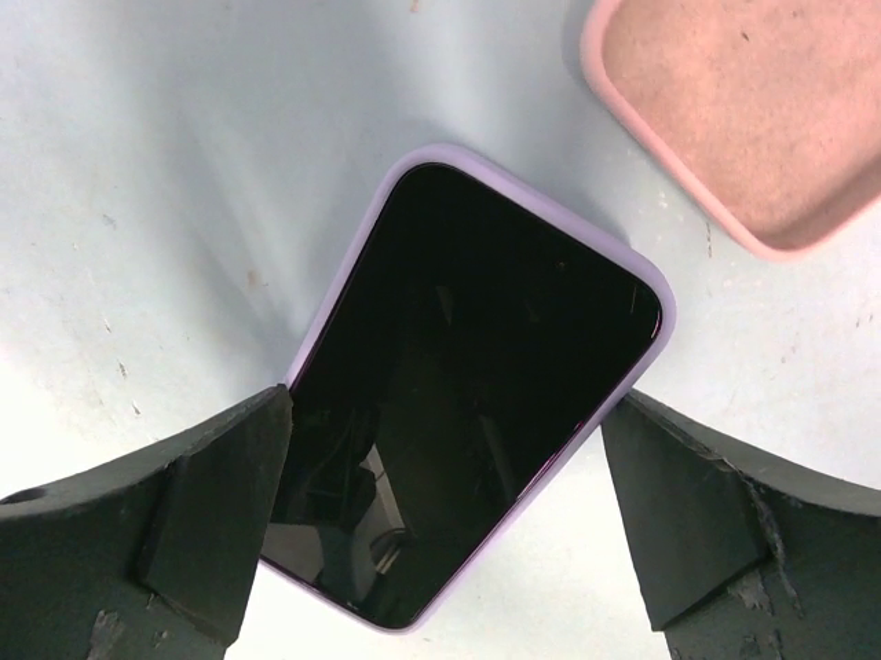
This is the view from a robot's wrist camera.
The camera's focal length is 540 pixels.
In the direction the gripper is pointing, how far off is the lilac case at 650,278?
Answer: Approx. 0.8 centimeters.
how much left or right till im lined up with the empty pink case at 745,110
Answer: Right 6.8 centimeters.
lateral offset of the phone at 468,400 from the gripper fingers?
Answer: Right 0.7 centimeters.
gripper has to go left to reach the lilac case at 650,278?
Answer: No.
